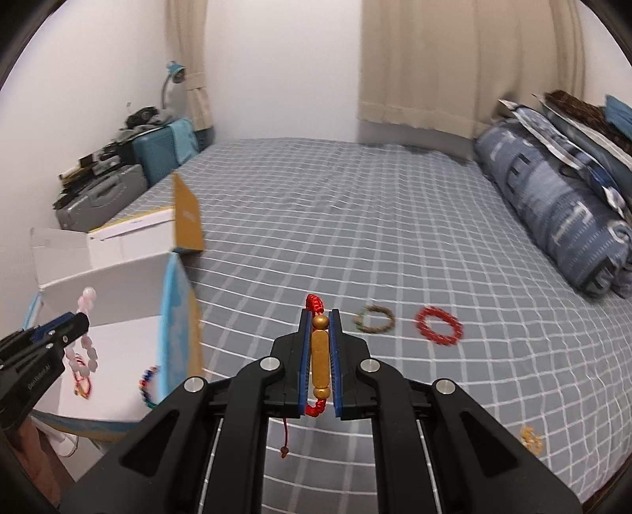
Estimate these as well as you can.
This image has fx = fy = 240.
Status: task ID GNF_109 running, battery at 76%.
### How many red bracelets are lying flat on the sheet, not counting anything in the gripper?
There is one red bracelet lying flat on the sheet.

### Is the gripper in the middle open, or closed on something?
Closed on something.

### The spot at x=420, y=239 is how far from the camera? No need to be exact. Tell me briefly.
It's about 22 inches away.

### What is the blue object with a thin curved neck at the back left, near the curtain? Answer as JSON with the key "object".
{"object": "lamp"}

### Which is nearest the camera out of the box at x=119, y=277 and the spot at x=353, y=205? Tell me briefly.
the box at x=119, y=277

### What's the camera-distance offset of the grey checked bedsheet at x=356, y=222 beyond the spot at x=186, y=218? No need to be exact. Tell me briefly.
Close to 9 inches.

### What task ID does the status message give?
GNF_109

